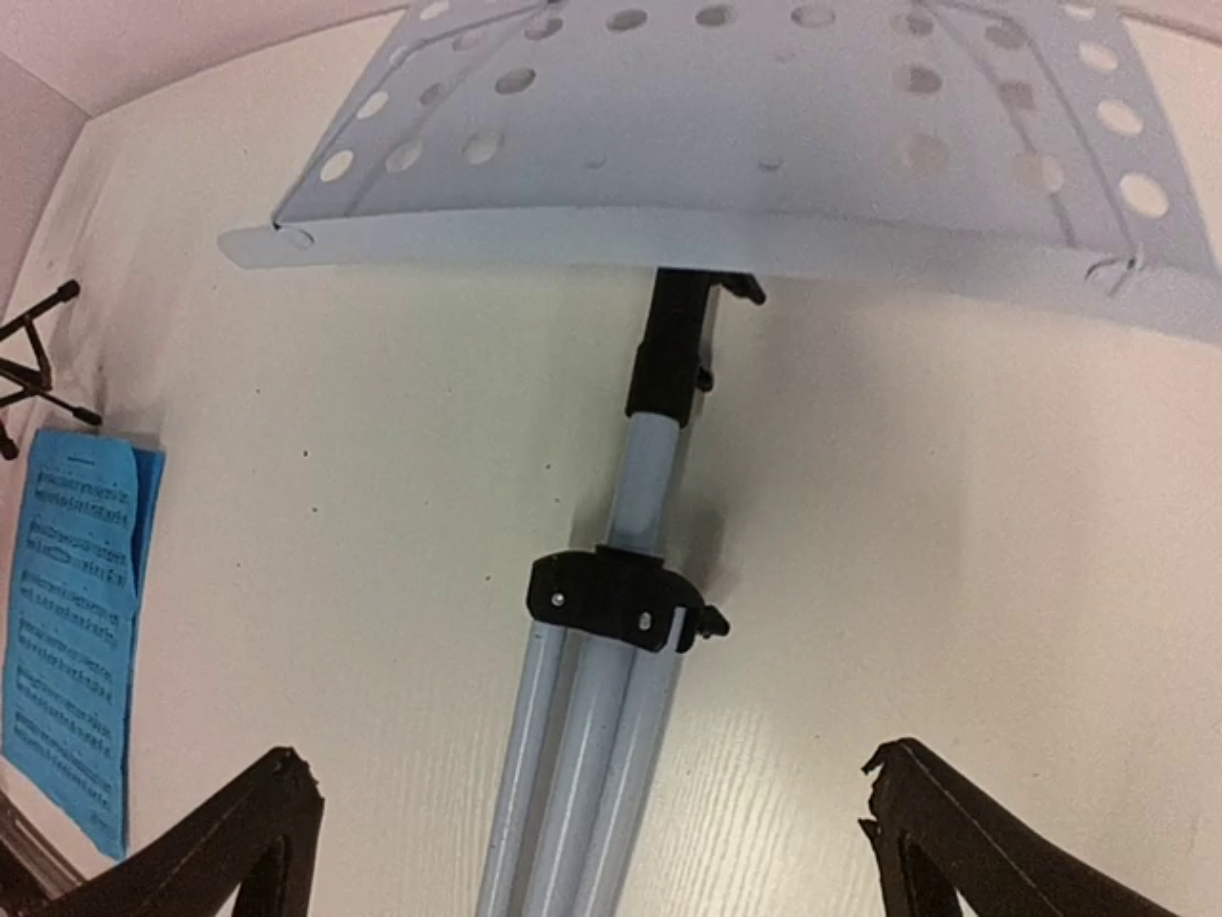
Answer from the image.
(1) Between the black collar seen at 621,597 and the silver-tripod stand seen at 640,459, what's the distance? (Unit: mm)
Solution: Approx. 51 mm.
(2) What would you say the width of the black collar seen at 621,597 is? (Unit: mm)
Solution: Approx. 30 mm.
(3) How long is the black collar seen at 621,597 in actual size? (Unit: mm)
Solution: Approx. 73 mm.
